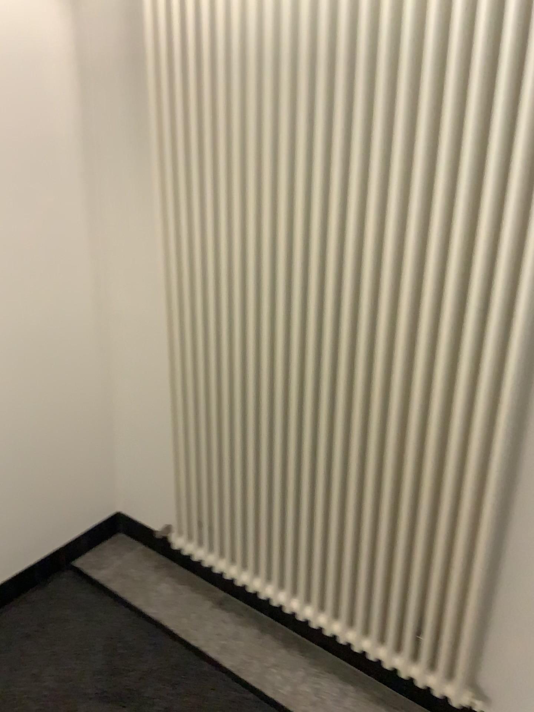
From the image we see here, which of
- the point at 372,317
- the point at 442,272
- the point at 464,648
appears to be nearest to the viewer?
the point at 442,272

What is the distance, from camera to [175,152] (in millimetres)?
1547

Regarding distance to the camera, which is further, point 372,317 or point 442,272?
point 372,317

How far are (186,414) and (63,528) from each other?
0.73 m

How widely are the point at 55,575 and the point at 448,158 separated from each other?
185cm

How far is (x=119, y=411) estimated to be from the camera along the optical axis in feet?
7.05

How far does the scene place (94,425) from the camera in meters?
2.15

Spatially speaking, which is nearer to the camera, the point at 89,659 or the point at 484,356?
the point at 484,356

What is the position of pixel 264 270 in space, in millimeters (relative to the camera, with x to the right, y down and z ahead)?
(-4, -194, 1470)

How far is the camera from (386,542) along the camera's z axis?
1.49 meters

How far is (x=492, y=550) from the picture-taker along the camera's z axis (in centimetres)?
141

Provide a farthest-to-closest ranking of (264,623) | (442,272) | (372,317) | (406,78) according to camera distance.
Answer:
(264,623) → (372,317) → (442,272) → (406,78)

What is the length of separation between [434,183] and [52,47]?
1.22m

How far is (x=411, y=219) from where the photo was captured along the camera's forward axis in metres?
1.20

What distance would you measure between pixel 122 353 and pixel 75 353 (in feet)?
0.51

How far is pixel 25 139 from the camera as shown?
1.69m

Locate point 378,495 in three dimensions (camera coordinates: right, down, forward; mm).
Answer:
(277, 362, 1465)

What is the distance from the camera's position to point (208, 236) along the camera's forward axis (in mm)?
1559

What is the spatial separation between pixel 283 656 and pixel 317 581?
0.30 meters

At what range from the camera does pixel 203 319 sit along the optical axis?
165cm

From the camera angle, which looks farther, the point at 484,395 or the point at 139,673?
the point at 139,673

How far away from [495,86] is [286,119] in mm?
451

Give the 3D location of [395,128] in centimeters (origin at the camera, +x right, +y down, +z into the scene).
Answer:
(25, -43, 116)
